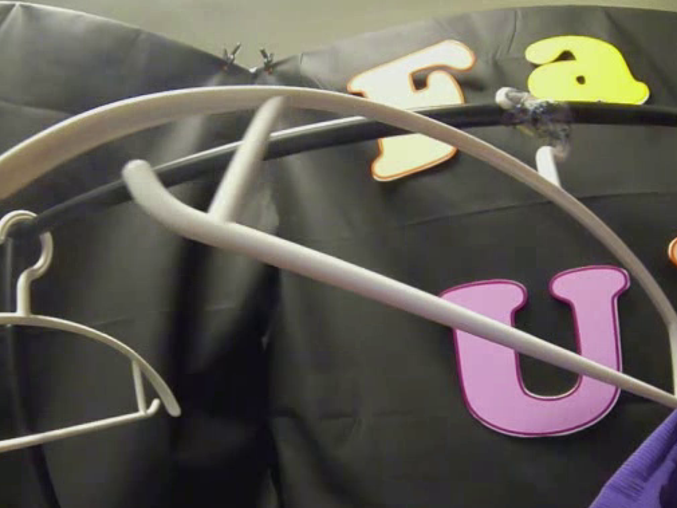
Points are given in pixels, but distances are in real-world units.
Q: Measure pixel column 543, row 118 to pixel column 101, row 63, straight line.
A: 78.3 cm.
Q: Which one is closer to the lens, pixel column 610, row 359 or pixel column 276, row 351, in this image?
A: Pixel column 610, row 359.
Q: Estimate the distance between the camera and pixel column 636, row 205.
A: 54.1 cm.
